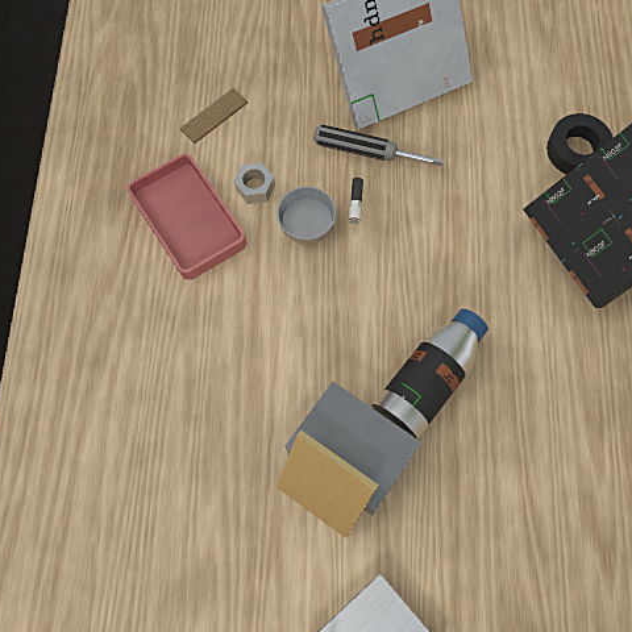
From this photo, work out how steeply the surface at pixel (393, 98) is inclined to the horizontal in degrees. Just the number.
54
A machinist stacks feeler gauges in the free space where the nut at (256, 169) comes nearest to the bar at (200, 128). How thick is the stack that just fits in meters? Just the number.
0.057
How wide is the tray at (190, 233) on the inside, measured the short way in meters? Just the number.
0.061
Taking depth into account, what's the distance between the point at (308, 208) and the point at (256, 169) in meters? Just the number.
0.061
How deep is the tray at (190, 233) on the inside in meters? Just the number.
0.015
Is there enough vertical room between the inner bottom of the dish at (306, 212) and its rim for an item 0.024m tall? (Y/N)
N.
